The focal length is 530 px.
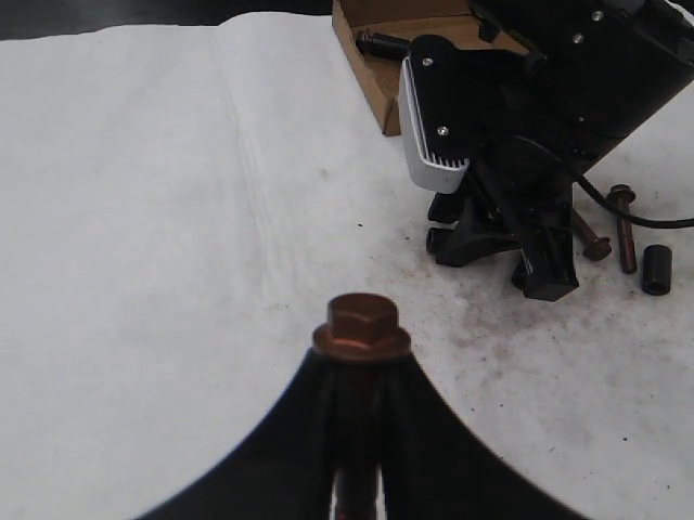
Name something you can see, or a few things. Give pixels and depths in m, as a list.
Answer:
- cardboard box (365, 87): 0.453 m
- bolt (361, 325): 0.101 m
- white cloth (129, 217): 0.362 m

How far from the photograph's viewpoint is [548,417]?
31.7 centimetres

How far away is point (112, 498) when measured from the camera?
26.6cm

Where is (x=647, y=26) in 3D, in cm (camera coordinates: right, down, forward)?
(12.2, -8.6, 21.9)

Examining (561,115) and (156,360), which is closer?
(561,115)

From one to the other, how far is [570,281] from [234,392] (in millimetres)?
190

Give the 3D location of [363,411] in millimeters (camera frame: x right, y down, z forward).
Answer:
(3, 33, 102)

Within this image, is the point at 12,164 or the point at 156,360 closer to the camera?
the point at 156,360

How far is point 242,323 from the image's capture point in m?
0.33

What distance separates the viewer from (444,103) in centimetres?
24.9

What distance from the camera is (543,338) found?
0.35m

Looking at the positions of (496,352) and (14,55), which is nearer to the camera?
(496,352)

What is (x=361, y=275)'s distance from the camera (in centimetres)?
35.7

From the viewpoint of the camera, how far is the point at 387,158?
1.388 feet

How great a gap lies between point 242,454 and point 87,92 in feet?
1.39

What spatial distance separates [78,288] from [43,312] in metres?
0.02

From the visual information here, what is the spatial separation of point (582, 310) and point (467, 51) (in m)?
0.20

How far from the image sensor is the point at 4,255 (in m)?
0.34
